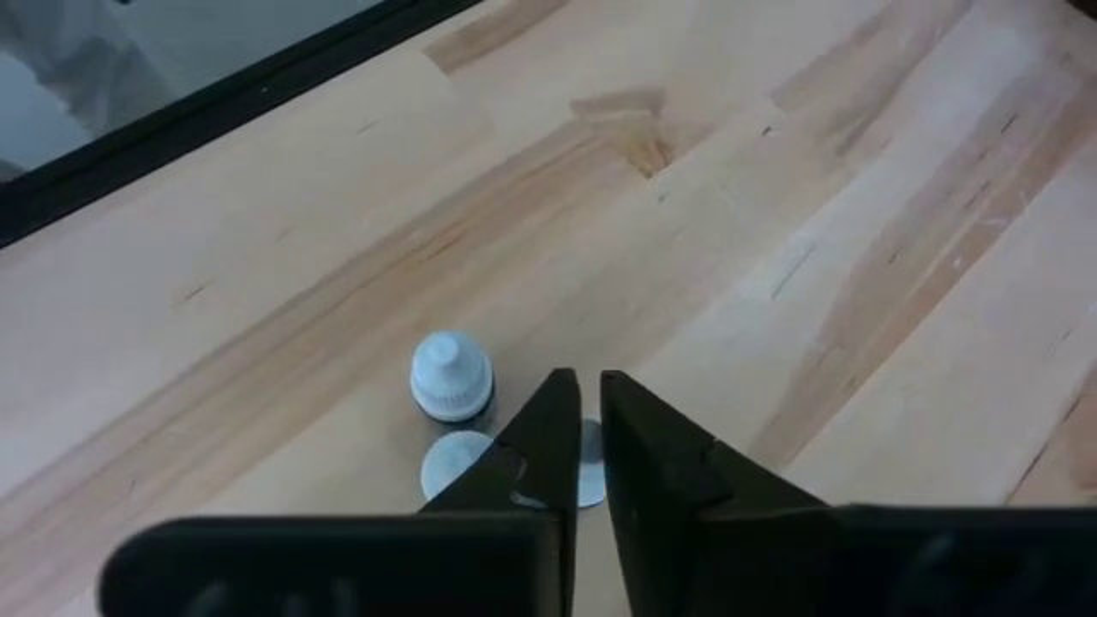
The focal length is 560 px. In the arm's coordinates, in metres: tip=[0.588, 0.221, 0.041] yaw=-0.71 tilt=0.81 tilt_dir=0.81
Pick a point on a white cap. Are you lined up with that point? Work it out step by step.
White cap: pixel (451, 379)
Going straight down, the gripper lands at: (575, 448)
Offset right in the image ≈ -0.028 m
Offset up in the image ≈ 0.004 m
Image right, in the arm's axes = (cos(yaw), sin(yaw)) = (cos(-0.71), sin(-0.71)) = (0.758, -0.652)
Image up, in the arm's axes = (-sin(yaw), cos(yaw)) = (0.652, 0.758)
Move = offset right × image right + offset up × image up = -0.028 × (0.758, -0.652) + 0.004 × (0.652, 0.758) = (-0.019, 0.021) m
New position = tip + move = (0.588, 0.221) + (-0.019, 0.021) = (0.569, 0.242) m
Distance to move = √((-0.019)² + 0.021²) = 0.028 m
Lined up (within 0.02 m)? 0.028 ≥ 0.02, so no
